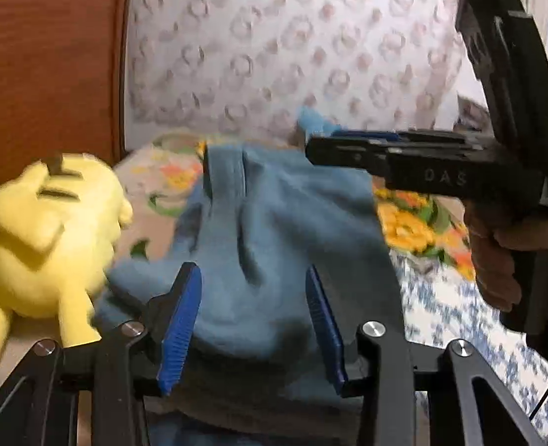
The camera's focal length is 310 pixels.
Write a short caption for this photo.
A black gripper reaches around a bundle of blue-grey fabric beside a yellow plush item.

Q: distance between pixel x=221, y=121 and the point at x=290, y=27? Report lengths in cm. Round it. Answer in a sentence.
The distance from pixel x=221, y=121 to the point at x=290, y=27 is 73 centimeters.

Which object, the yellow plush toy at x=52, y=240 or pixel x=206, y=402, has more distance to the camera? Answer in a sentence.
Seen from the camera, of the yellow plush toy at x=52, y=240 and pixel x=206, y=402 the further one is the yellow plush toy at x=52, y=240.

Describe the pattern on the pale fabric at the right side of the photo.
It has a small, scattered print in darker colours on a pale background.

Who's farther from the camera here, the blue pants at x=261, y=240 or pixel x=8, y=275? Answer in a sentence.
Looking at the blue pants at x=261, y=240 and pixel x=8, y=275, the one further back is pixel x=8, y=275.

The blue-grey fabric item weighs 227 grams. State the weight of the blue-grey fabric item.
The blue-grey fabric item weighs 227 grams.

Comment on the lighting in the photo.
The upper right of the background is brightly lit, while the lower part of the fabric is in shadow.

